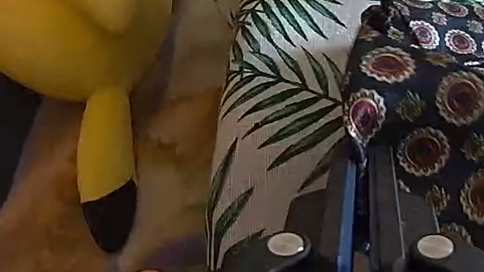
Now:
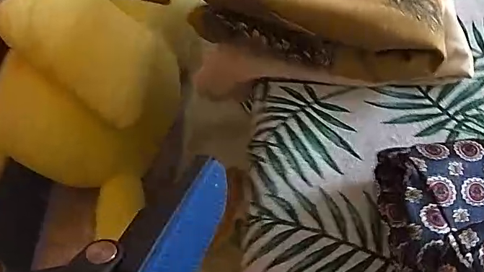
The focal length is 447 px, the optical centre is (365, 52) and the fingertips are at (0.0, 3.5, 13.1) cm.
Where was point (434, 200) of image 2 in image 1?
[416, 42]
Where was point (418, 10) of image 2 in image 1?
out of view
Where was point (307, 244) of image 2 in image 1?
[287, 96]
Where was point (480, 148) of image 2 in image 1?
[463, 8]
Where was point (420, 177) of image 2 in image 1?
[402, 20]
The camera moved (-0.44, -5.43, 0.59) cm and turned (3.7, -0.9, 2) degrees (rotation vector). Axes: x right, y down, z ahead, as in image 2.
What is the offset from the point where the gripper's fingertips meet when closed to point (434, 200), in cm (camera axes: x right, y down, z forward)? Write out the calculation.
Match in image 1: (416, 42)
Lens distortion: small
Corrected for the turn = (416, 42) rotated by (-3.7, 0.9, -2) degrees = (423, 69)
Shift in y = 69 − 200 = -131 px
Pixels from centre = 69 − 52 = 17 px
Depth = (focal length × move down − pixels from centre × move ahead) / shift = (447 × (-5.43) − 17 × 0.59) / (-131) = (-2427.21 − 10.03) / (-131) = -2437.24 / (-131) = 18.6 cm
Right of the camera ≈ 3.0 cm
Down from the camera ≈ 6.5 cm
Offset = (right, down, depth) − fingertips = (3.0, 6.5, 18.6) − (0.0, 3.5, 13.1) = (3.0, 3.0, 5.5) cm
Between the fingers? no
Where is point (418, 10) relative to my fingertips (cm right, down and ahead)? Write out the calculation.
Match in image 1: out of view, so can't triangulate
Depth by eye ≈ 25.8 cm
Right of the camera = (x − centre x) × depth / focal length = (418 − 365) × 25.8 / 447 = 3.1 cm
Down from the camera = (y − centre y) × depth / focal length = (10 − 52) × 25.8 / 447 = -2.4 cm
Offset = (right, down, depth) − fingertips = (3.1, -2.4, 25.8) − (0.0, 3.5, 13.1) = (3.1, -5.9, 12.7) cm
Between the fingers? no
